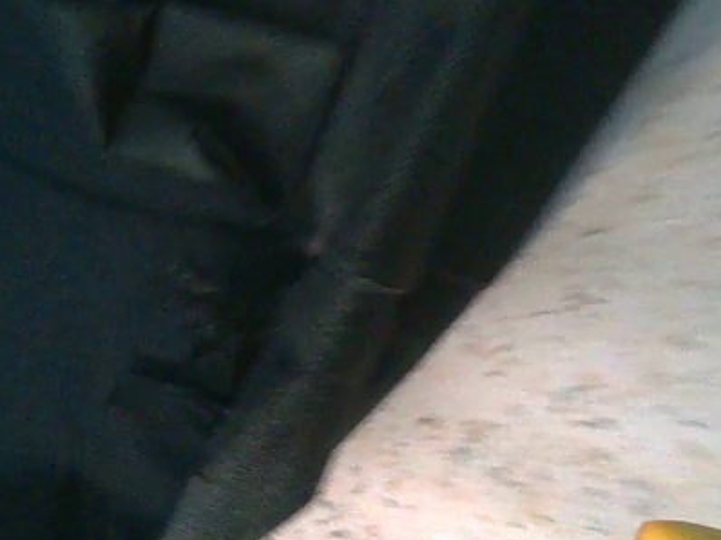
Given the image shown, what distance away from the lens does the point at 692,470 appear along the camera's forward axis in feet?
0.485

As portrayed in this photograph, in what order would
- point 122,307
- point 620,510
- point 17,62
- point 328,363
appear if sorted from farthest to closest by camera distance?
point 17,62
point 122,307
point 620,510
point 328,363

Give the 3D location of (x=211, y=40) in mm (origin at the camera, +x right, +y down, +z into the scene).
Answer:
(-35, -54, 166)

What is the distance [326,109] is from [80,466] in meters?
0.115

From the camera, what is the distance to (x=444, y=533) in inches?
6.68

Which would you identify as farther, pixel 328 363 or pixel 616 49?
pixel 616 49

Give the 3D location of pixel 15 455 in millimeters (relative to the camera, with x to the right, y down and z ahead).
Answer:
(-103, 56, 201)

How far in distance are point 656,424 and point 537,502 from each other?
0.101ft

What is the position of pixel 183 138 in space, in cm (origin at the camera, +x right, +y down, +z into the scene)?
(-4.3, -3.2, 16.9)

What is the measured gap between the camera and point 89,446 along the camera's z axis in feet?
0.604

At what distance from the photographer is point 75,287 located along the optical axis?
0.209m

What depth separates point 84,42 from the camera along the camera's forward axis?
16.0 cm

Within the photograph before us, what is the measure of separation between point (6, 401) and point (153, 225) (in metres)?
0.076

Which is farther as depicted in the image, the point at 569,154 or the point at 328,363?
the point at 569,154

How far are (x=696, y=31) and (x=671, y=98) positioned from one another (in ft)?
0.049

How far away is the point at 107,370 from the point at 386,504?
8.4 centimetres

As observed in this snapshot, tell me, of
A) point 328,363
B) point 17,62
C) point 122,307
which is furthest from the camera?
point 17,62

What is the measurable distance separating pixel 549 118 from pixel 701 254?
0.042 meters

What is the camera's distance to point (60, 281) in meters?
0.213

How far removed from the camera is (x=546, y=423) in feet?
0.534

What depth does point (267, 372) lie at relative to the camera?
13.0 centimetres

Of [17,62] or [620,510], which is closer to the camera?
[620,510]

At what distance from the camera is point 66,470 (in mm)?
188
